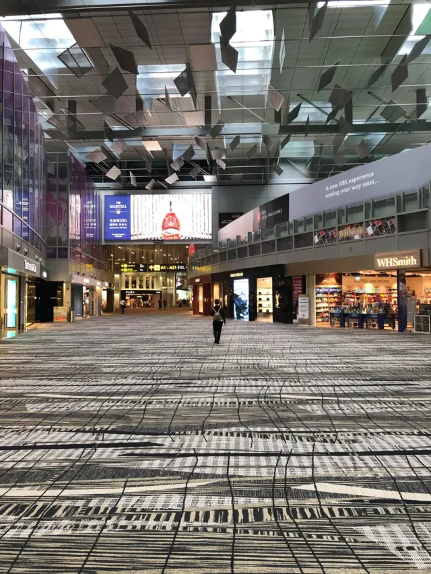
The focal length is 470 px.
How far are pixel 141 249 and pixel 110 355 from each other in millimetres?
48743

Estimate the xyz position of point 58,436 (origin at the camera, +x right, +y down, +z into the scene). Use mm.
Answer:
(-1418, 1348, 4215)

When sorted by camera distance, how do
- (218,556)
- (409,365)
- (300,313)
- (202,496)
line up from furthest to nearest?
(300,313), (409,365), (202,496), (218,556)

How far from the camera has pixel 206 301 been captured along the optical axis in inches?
1449

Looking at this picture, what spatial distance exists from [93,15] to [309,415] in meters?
16.5

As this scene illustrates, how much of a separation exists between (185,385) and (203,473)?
3.53m

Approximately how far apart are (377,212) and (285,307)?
28.0 ft

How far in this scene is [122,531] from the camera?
247 cm

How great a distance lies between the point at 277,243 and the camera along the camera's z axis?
24.8 m

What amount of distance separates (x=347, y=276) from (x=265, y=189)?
21500mm

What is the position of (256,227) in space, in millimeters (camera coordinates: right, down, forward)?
(2522, -3609, 28469)

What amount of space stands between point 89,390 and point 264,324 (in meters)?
18.0

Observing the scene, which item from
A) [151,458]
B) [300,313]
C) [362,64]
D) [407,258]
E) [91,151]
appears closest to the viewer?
[151,458]

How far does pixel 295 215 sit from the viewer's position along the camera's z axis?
23734 millimetres

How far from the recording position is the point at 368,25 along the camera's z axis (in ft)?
56.0

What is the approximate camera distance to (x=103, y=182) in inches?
1677

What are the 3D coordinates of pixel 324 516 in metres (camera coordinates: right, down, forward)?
(0.62, 1.29, 2.63)

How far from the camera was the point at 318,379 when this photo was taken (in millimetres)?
7191

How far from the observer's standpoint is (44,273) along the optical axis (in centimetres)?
2472

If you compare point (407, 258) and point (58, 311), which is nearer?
point (407, 258)

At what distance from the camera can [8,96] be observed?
1592 cm

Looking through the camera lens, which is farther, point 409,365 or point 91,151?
point 91,151

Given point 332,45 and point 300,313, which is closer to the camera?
point 332,45
